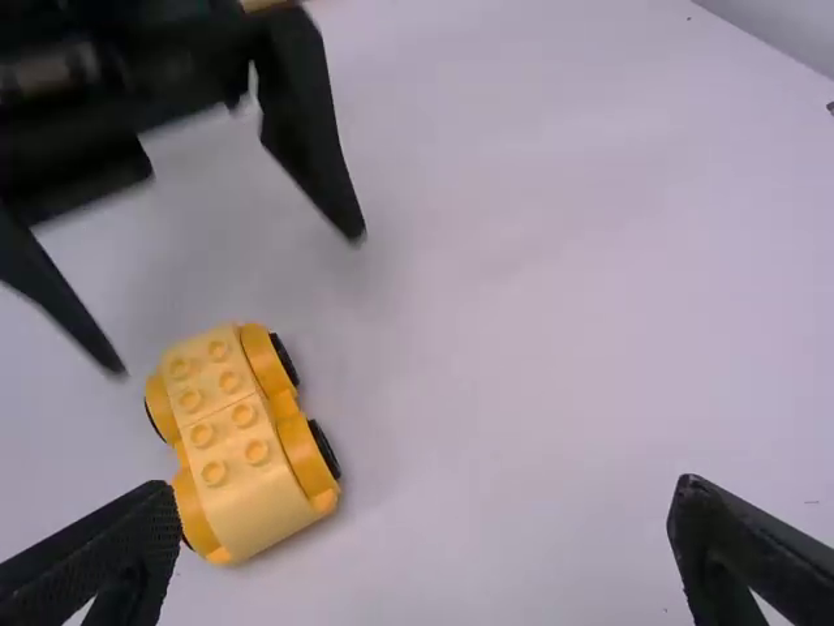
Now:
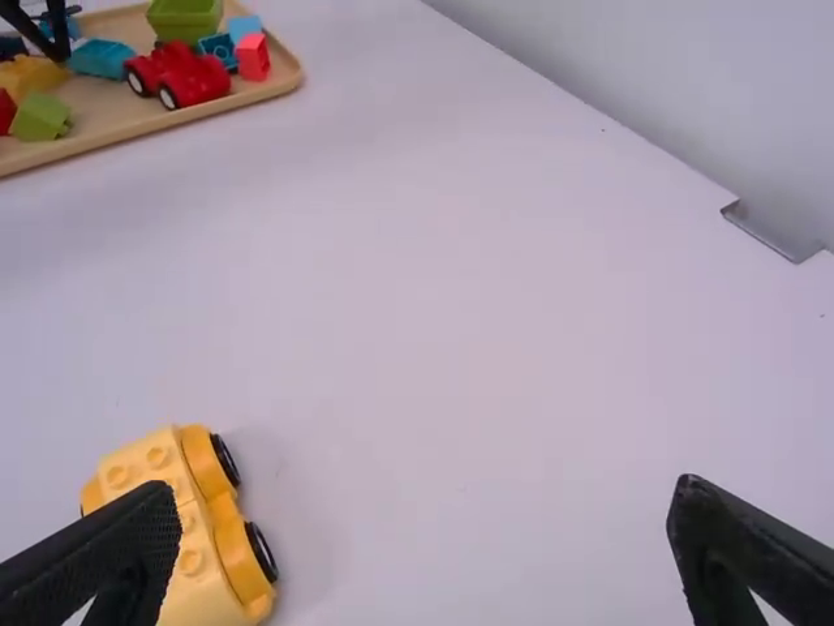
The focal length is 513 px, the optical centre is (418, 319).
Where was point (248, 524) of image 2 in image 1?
[310, 422]
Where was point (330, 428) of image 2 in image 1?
[390, 332]
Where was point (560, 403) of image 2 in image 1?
[638, 312]
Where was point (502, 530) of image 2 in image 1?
[573, 439]
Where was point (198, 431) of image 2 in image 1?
[257, 329]
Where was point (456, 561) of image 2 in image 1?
[524, 468]
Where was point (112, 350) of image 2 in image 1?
[167, 251]
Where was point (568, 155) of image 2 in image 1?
[650, 47]
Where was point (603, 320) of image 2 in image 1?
[688, 226]
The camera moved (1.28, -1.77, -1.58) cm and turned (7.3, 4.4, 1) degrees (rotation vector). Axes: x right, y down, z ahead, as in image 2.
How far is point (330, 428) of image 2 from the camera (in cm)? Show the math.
Match in image 1: (390, 332)
Lens distortion: small
With the camera's turn undone = (390, 332) rotated by (-7.3, -4.4, -1) degrees = (350, 399)
Parallax in y = 399 - 428 = -29 px
Pixels from centre = 399 - 319 = 80 px
Depth = (focal length * move down - pixels from centre * move ahead) / parallax = (513 * (-1.77) - 80 * (-1.58)) / (-29) = (-908.01 - (-126.4)) / (-29) = -781.61 / (-29) = 27.0 cm
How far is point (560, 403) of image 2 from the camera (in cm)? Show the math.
Match in image 1: (638, 312)
Lens distortion: small
With the camera's turn undone = (638, 312) rotated by (-7.3, -4.4, -1) degrees = (594, 373)
Parallax in x = 594 - 560 = 34 px
Pixels from centre = 594 - 418 = 176 px
Depth = (focal length * move right - pixels from centre * move ahead) / parallax = (513 * 1.28 - 176 * (-1.58)) / 34 = (656.64 - (-278.08)) / 34 = 934.72 / 34 = 27.5 cm
